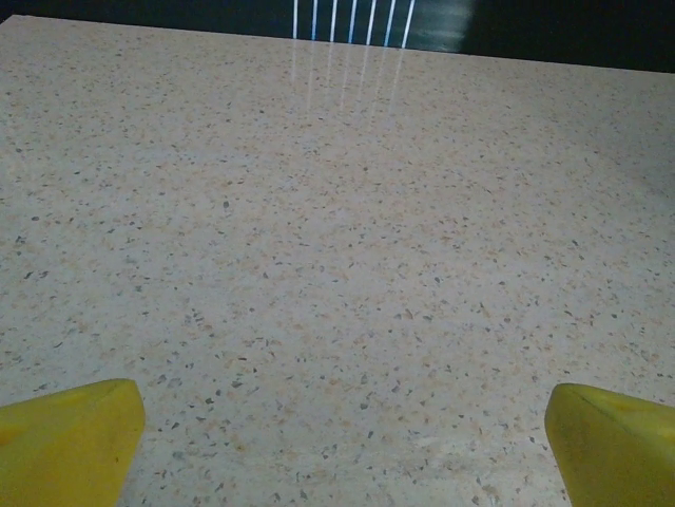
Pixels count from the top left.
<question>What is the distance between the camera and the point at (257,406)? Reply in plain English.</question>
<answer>In camera coordinates, the point at (257,406) has a depth of 16.4 centimeters.</answer>
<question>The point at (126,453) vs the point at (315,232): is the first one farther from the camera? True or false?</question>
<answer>False.</answer>
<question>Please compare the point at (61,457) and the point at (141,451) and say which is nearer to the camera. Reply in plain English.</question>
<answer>Out of the point at (61,457) and the point at (141,451), closest to the camera is the point at (61,457).</answer>
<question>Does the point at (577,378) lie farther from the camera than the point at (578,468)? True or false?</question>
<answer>True.</answer>
